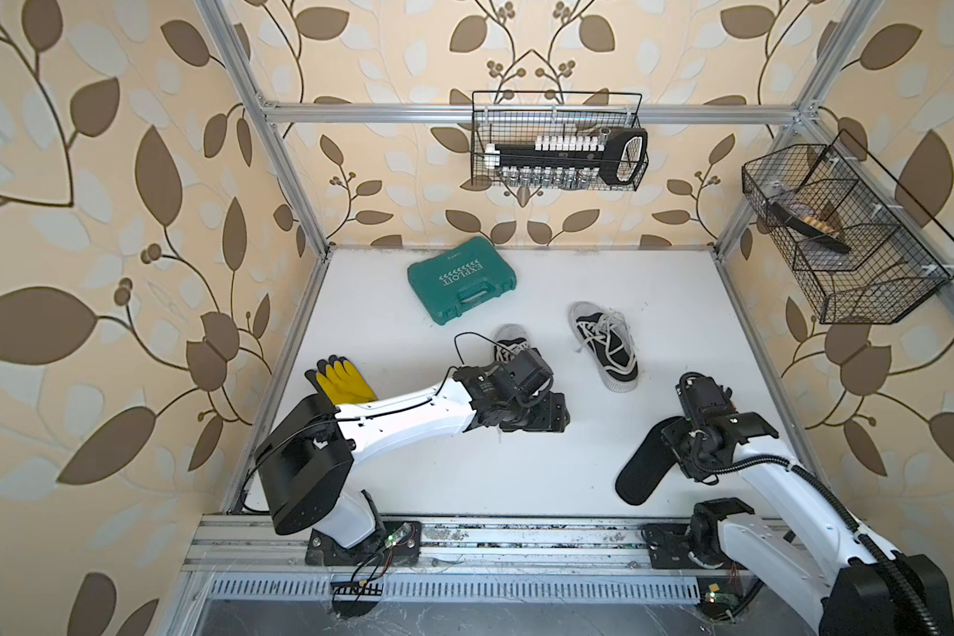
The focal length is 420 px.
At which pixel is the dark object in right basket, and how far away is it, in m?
(775, 212), 0.783 m
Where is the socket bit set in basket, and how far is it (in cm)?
(618, 155), 85.3 cm
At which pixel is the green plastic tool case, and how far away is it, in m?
(456, 280), 1.089 m
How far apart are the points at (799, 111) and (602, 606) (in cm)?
105.9
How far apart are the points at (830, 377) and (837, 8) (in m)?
0.72
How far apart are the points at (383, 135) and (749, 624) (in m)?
1.18
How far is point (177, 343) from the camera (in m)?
0.72
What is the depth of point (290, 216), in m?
1.12
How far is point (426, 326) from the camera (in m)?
1.06
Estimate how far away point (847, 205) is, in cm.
78.6
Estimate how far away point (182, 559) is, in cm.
74.0
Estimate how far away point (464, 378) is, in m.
0.59
